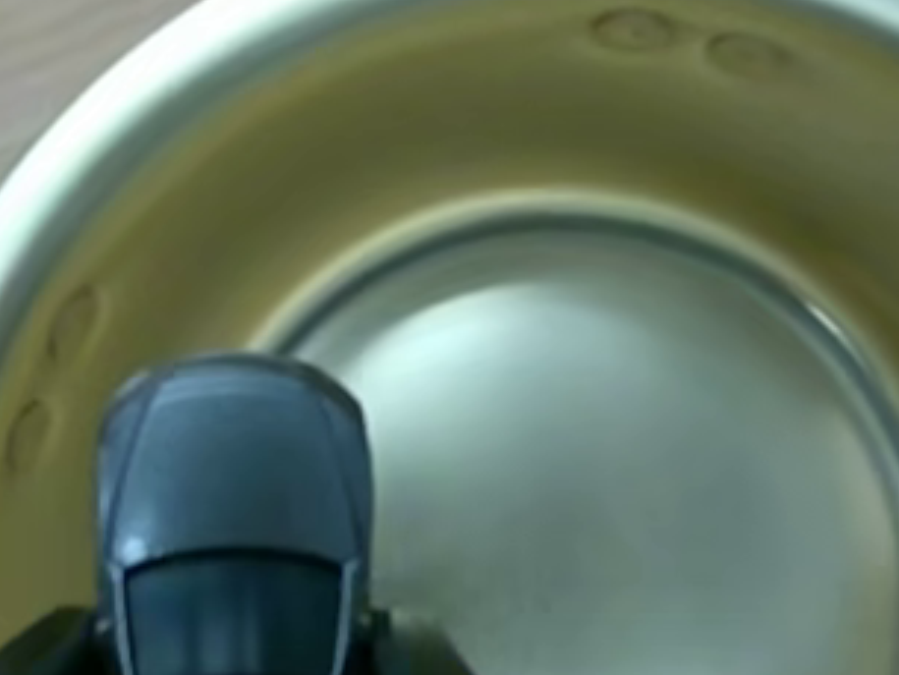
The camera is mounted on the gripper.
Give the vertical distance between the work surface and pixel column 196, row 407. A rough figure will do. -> 3 inches
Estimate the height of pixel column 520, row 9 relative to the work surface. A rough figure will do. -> 2 inches
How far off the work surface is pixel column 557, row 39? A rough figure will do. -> 2 inches
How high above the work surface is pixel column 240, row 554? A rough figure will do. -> 3 inches
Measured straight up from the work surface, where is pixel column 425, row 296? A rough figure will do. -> 0 inches
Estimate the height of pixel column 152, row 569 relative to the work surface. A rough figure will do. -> 3 inches
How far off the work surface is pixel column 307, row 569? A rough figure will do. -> 3 inches
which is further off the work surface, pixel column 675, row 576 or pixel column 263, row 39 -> Pixel column 263, row 39
